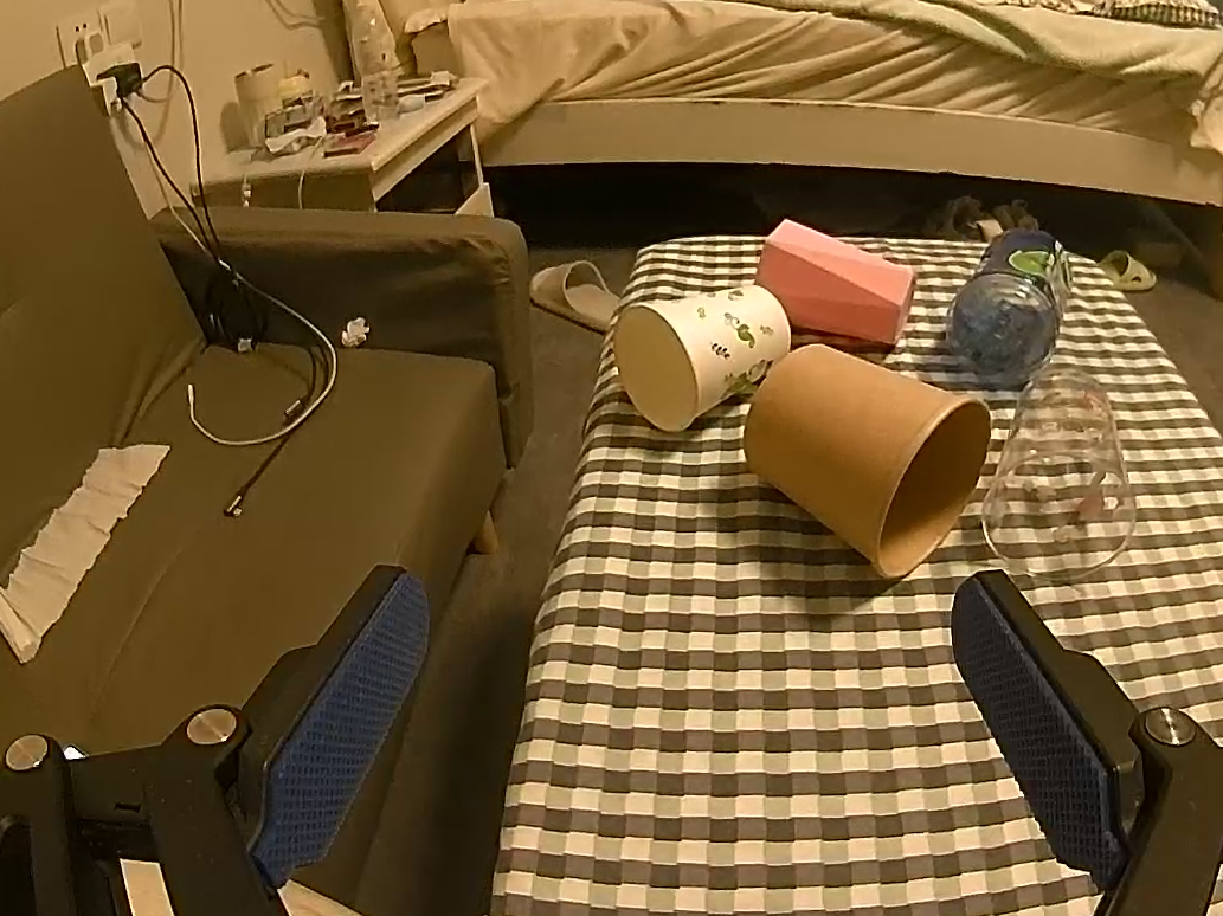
* **proximity winner the grey sofa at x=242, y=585 vs the blue bottle:** blue bottle
* **the brown paper cup at x=864, y=451 z distance from camera (meters):** 0.29
* **the pink box z-depth (meters):** 0.45
* **longest side of the white printed cup at x=699, y=350 (meters):** 0.10
* **the checked table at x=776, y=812 observed depth (meters):** 0.24
